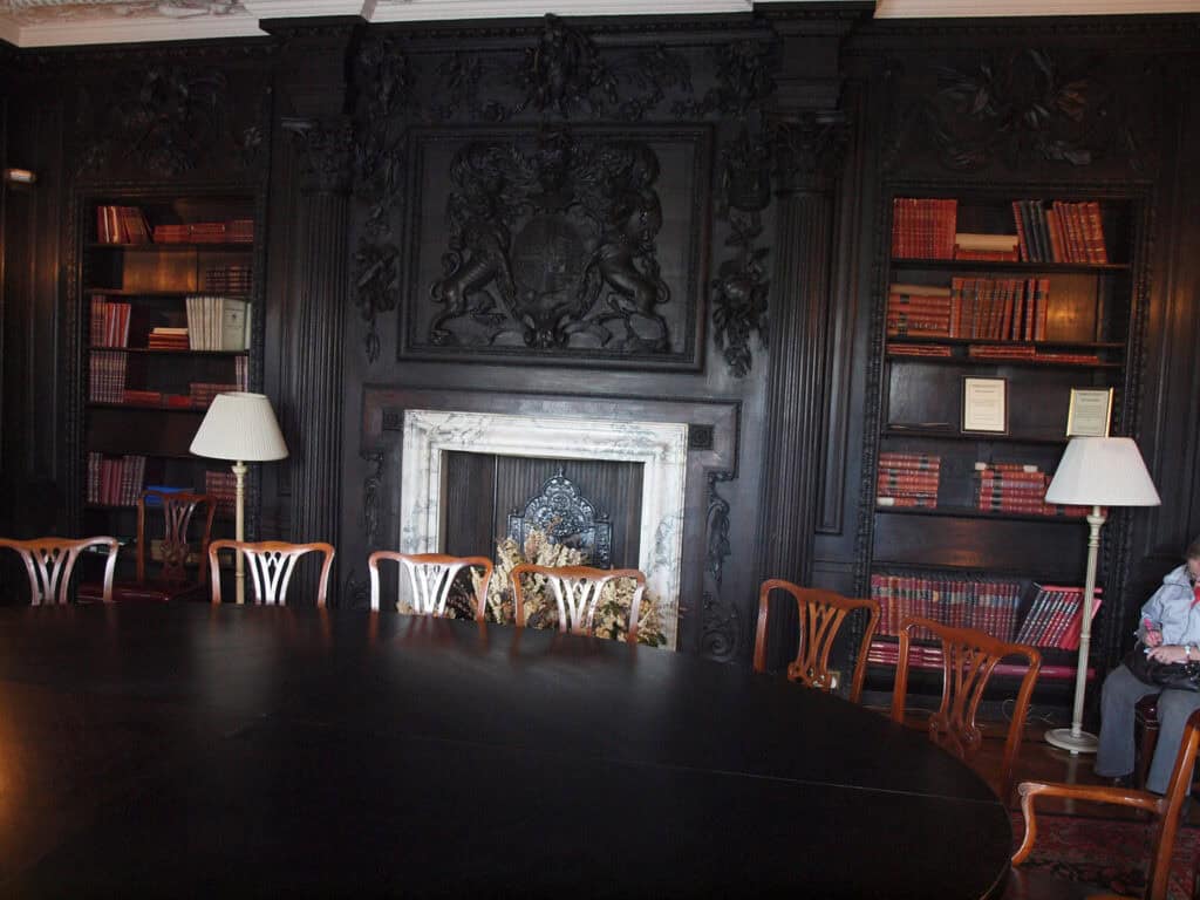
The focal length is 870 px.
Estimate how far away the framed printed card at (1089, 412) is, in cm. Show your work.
Edge pixels: (1089, 388), (1089, 436)
Actual size ≈ 22.2 cm
Apparent size = 436 − 388 = 48 px
Depth = focal length × actual size / apparent size = 870 × 22.2 / 48 = 402.4 cm
